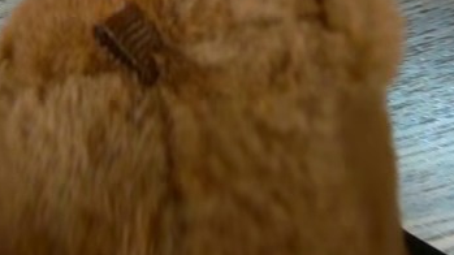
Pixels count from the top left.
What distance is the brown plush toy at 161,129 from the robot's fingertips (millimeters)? 34 mm.
